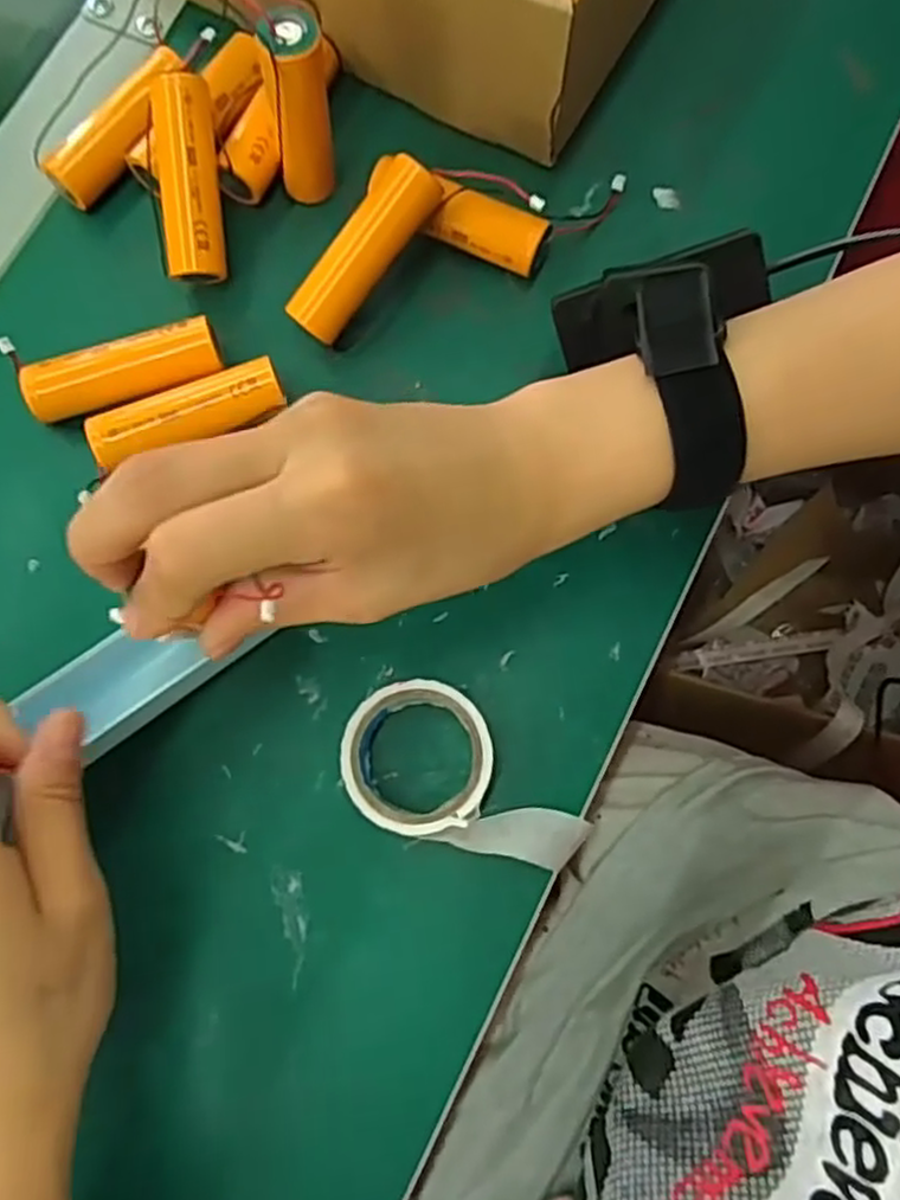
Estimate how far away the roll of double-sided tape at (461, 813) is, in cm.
28.0
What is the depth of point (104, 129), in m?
0.329
